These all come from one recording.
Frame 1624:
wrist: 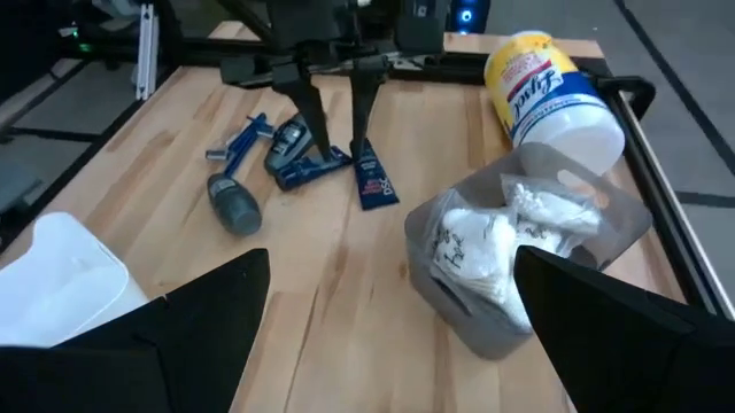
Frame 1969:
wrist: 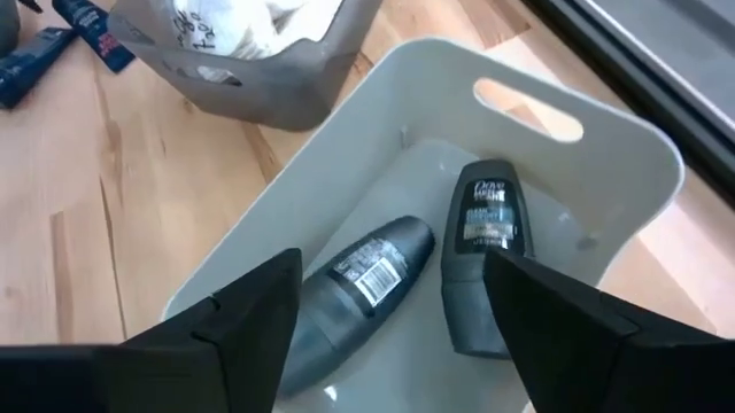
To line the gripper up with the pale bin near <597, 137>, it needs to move 10 cm right.
